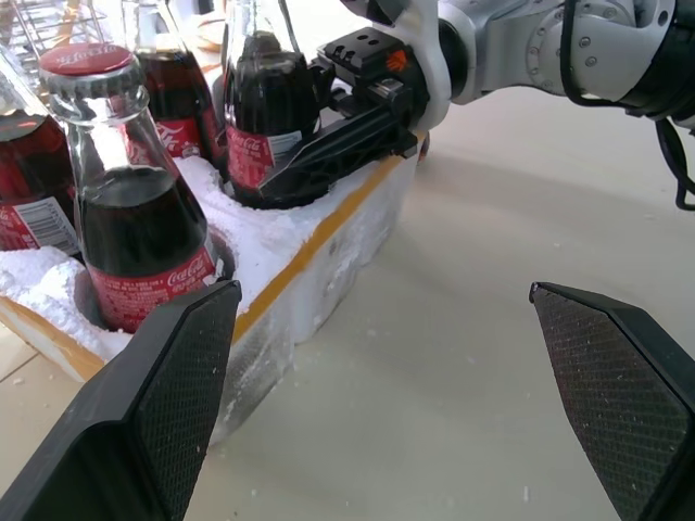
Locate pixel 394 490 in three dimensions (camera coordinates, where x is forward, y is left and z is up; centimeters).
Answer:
(21.7, -2.4, -11.7)

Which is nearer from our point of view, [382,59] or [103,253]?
[103,253]

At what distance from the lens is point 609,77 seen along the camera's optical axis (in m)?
0.237

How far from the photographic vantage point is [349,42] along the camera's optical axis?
0.232 metres

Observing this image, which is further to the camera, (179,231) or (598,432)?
(179,231)

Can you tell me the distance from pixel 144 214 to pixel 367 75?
131 mm

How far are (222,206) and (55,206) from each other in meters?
0.074

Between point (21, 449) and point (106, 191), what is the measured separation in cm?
17.3

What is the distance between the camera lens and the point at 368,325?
0.949ft

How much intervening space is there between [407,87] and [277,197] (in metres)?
0.085

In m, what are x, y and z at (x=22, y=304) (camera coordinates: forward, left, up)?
(0.169, 0.129, -0.017)

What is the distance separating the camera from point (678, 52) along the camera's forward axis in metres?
0.222

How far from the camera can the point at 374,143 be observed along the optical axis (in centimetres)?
21.8

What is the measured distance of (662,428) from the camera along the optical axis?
61mm

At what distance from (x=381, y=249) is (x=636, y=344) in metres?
0.276

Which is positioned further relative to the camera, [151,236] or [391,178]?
[391,178]

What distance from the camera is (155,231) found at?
157mm

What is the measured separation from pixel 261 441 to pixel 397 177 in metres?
0.185

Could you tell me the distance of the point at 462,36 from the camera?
9.44 inches

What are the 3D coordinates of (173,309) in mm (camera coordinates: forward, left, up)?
(77, 31, -9)

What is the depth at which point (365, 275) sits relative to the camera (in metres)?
0.321

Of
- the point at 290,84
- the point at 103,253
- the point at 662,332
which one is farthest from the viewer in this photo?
the point at 290,84

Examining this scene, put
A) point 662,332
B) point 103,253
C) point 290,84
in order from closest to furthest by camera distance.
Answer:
point 662,332 → point 103,253 → point 290,84
